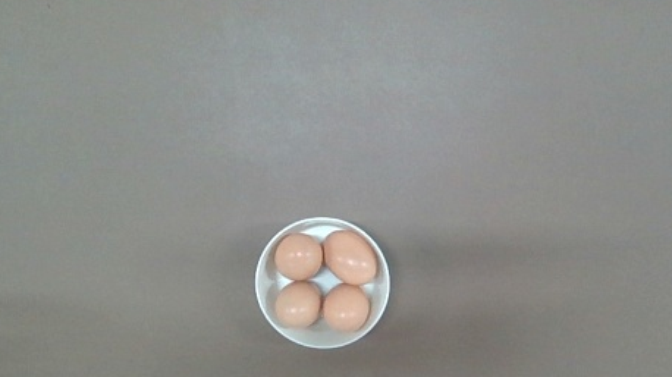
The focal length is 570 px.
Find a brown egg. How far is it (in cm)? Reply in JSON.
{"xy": [351, 257], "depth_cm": 50.1}
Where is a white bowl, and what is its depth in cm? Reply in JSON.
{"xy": [269, 280], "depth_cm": 51.8}
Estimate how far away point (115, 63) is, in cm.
51.8
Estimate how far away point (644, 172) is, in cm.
53.2
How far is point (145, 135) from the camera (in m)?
0.53
